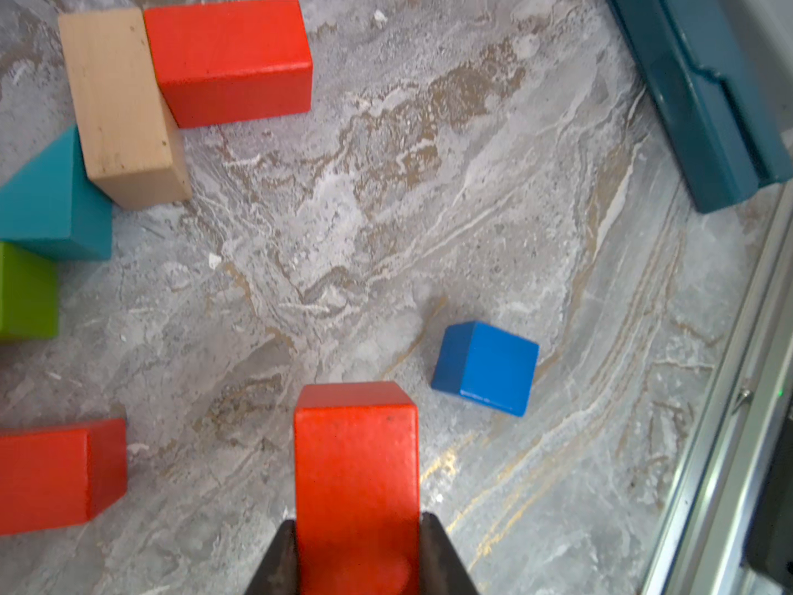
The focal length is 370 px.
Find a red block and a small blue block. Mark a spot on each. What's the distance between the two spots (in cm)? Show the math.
Red block: pixel (233, 57), depth ≈ 14.3 cm
Small blue block: pixel (487, 360), depth ≈ 14.7 cm
Difference across the image ≈ 14.7 cm
Depth difference = 14.7 − 14.3 = 0.4 cm
Straight-line distance = √(difference across the image² + depth difference²) = √(14.7² + 0.4²) = 14.7 cm
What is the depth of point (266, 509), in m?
0.155
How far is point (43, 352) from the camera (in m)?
0.147
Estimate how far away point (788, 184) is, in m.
0.222
